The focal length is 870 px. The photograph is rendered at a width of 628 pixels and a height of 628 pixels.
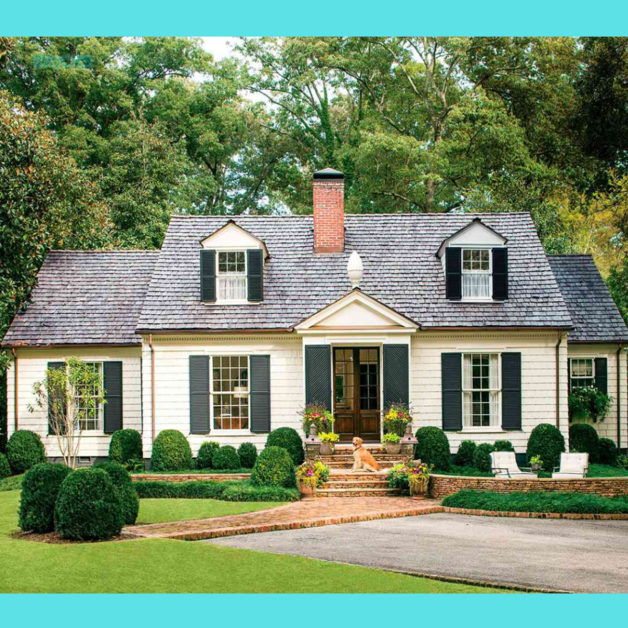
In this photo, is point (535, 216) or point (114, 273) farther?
point (535, 216)

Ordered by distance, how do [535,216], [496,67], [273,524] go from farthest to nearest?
1. [496,67]
2. [535,216]
3. [273,524]

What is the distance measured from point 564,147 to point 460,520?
27886 millimetres

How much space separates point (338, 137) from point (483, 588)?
117ft

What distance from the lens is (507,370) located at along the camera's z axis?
23094 millimetres

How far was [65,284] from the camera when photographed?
2569 centimetres

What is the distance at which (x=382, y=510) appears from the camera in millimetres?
17047

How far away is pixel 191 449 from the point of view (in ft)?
74.6

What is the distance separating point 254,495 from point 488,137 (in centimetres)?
2424

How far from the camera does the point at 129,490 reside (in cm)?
1489

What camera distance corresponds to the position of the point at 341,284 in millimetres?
24000

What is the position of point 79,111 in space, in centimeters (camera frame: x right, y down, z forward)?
(-1068, -920, 3969)

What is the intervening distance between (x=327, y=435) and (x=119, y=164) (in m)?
20.8

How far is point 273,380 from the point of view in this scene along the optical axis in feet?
75.7

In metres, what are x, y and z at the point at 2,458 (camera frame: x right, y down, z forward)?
(-8.08, 3.74, 22.59)

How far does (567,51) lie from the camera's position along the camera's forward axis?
40.6m

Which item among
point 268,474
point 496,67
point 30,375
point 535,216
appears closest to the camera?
point 268,474

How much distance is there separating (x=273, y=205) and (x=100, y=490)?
33.4 meters

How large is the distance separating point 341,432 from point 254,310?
3999 mm

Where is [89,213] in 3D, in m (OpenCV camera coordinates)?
(-8.30, -3.71, 32.28)

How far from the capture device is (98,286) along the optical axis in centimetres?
2577

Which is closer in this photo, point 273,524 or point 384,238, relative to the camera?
point 273,524
